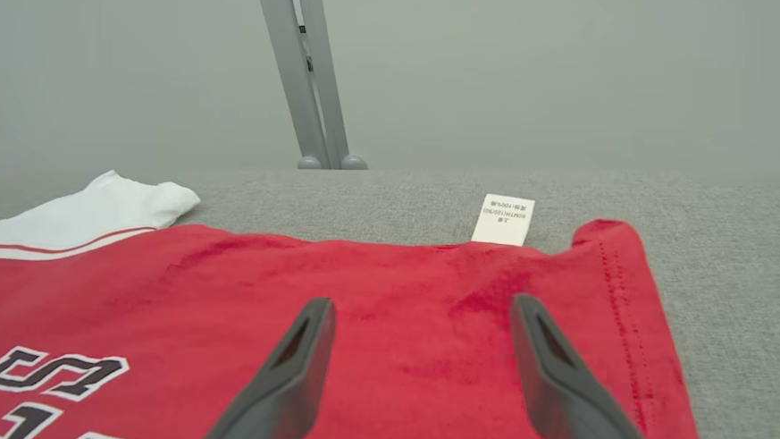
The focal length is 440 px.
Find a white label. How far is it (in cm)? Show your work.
Location: (503, 219)
Edge pixels: (478, 217), (530, 225)
Size in the image = sqrt((530 - 478)^2 + (225 - 217)^2) = 53 px
Real size: about 2.7 cm
Distance = focal length * real size / size in the image = 440 * 2.7 / 53 = 22.4 cm
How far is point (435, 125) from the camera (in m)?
0.615
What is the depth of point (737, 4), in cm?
46.1
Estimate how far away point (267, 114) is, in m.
0.649
